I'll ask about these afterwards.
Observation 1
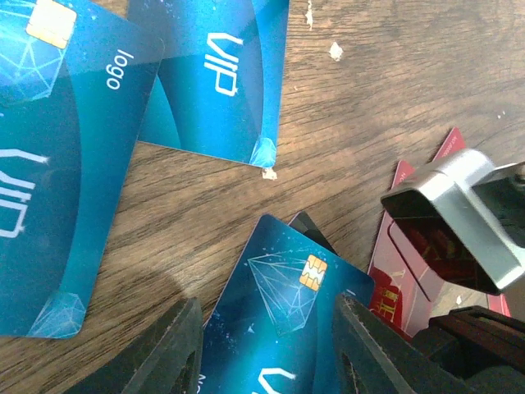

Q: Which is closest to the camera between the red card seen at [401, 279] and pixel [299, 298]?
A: Closer: pixel [299, 298]
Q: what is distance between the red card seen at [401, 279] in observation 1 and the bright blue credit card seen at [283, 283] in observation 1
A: Somewhere around 7.3 cm.
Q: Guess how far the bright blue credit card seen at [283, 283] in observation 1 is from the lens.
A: Its depth is about 11.1 cm.
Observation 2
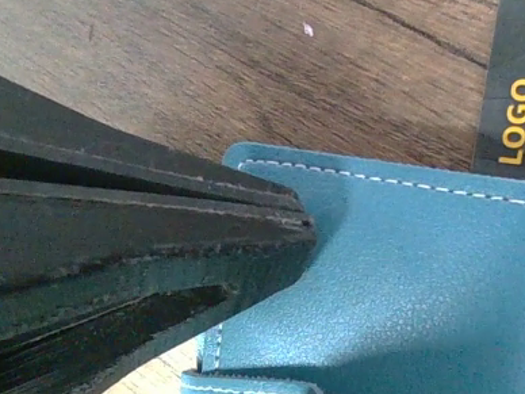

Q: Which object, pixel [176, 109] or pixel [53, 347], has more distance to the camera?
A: Probably pixel [176, 109].
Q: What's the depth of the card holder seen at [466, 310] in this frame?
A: That's 8.3 cm.
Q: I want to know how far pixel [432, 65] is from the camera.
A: 10.0 cm from the camera.
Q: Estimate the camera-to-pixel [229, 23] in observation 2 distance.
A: Somewhere near 12.0 cm.
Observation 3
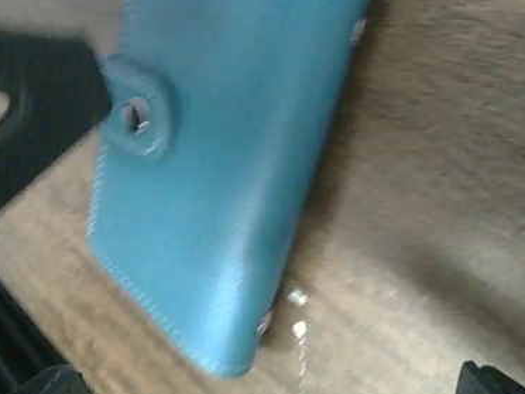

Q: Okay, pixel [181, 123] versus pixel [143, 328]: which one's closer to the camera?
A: The closer one is pixel [181, 123].
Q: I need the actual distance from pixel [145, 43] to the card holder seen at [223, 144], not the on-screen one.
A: ~4.0 cm
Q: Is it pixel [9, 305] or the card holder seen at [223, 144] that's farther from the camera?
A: Looks like pixel [9, 305].
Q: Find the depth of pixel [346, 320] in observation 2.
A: Roughly 9.2 cm.
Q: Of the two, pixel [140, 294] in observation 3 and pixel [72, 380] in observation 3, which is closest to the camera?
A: Pixel [72, 380] in observation 3, by the look of it.
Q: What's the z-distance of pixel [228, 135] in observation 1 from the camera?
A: Estimated at 10.5 cm.
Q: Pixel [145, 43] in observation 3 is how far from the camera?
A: Roughly 14.5 cm.
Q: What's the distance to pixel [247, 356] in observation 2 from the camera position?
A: 10.1 cm, roughly.
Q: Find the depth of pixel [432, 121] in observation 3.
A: The depth is 11.5 cm.
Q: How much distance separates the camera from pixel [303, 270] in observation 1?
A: I'd estimate 11.5 cm.
